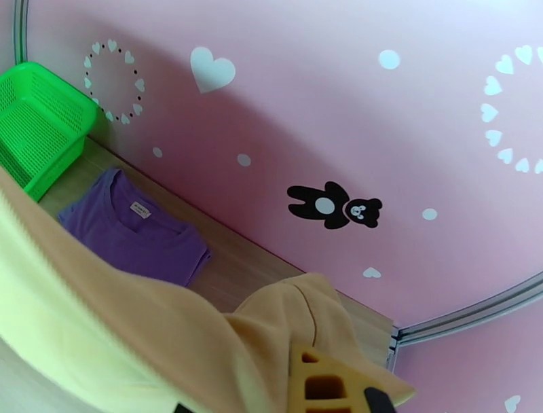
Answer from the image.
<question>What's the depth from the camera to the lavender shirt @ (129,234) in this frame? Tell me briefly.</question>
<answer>Close to 42 centimeters.</answer>
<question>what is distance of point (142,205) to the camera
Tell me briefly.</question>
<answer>45 centimeters or so.</answer>
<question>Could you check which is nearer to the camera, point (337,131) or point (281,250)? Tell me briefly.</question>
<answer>Should be point (337,131).</answer>
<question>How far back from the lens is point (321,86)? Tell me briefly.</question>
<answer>30 centimeters.</answer>
